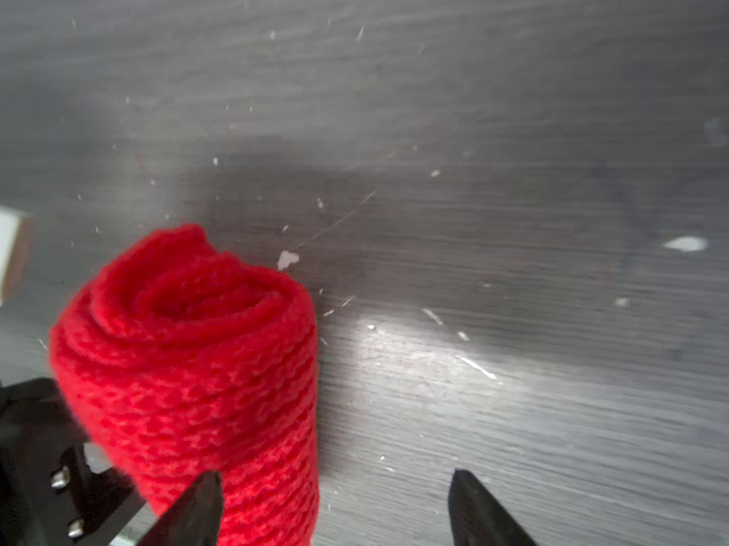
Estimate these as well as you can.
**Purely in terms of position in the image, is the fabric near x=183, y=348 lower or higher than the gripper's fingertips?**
higher

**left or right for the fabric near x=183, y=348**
left

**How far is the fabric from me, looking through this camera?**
9.5 centimeters

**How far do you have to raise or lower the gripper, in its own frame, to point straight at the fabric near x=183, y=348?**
up 3.2 centimeters

